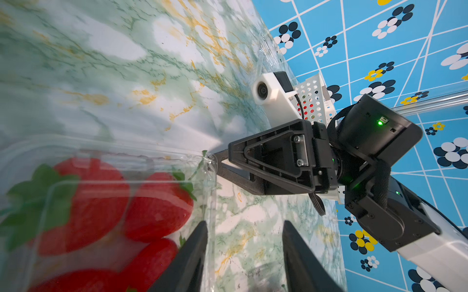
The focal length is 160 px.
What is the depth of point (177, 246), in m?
0.129
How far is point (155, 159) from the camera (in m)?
0.135
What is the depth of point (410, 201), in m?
0.194
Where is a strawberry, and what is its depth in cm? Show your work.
Location: (161, 205)
Endpoints: (133, 198), (185, 222)
Size in pixels = √((185 - 133)² + (222 - 198)²) = 57 px
Actual size ≈ 4.2 cm
Depth = focal length × actual size / size in pixels = 160 × 4.2 / 57 = 11.8 cm
